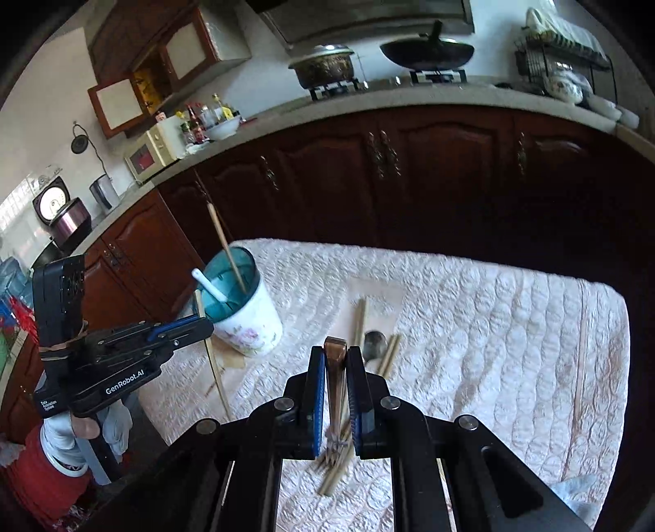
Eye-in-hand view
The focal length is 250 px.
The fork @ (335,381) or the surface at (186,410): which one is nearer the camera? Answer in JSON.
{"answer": "fork @ (335,381)"}
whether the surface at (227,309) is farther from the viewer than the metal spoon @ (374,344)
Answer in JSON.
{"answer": true}
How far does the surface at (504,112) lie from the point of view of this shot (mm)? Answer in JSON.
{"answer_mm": 411}
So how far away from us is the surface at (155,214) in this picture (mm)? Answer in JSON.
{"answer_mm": 1079}
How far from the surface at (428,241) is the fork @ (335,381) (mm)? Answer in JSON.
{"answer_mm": 817}
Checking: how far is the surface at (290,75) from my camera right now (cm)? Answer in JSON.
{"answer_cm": 93.0}
